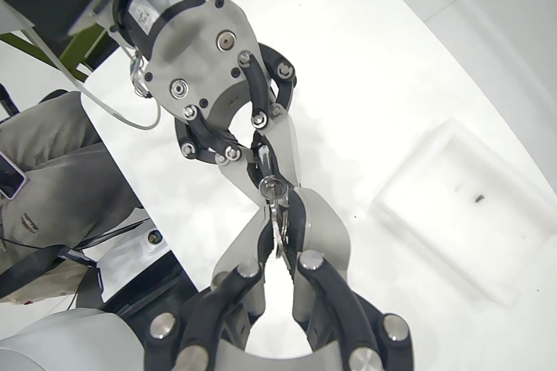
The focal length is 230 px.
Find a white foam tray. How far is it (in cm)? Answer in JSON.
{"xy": [475, 212], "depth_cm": 34.9}
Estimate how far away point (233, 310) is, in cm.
7.7
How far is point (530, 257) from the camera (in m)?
0.346
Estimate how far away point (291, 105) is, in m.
0.401
